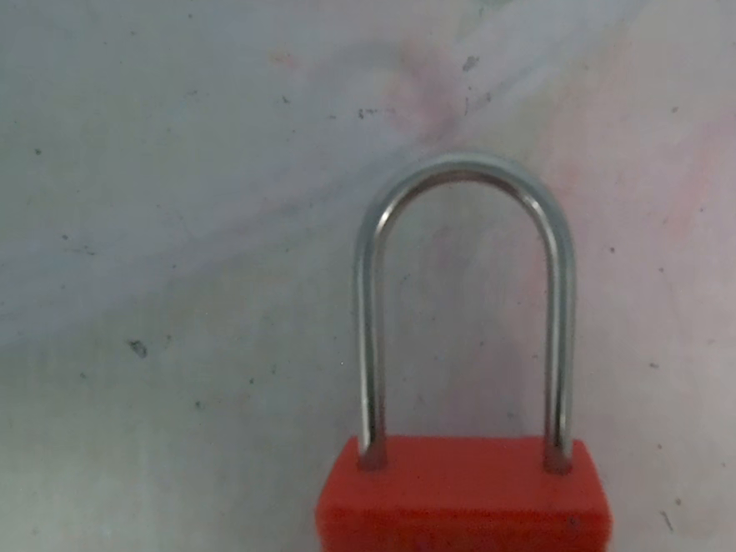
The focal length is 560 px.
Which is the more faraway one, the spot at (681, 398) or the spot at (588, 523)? The spot at (681, 398) lies farther out.
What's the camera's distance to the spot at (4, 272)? 0.127 meters or so.
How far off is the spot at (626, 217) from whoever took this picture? Maybe 0.101 meters.
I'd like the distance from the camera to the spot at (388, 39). I'd estimate 0.113 meters.
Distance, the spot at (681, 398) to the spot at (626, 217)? 0.034 meters
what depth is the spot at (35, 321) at It's roughly 0.126 meters from the lens.
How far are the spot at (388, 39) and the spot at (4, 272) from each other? approx 0.089 meters
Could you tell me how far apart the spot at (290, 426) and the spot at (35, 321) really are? They're about 0.056 meters apart.
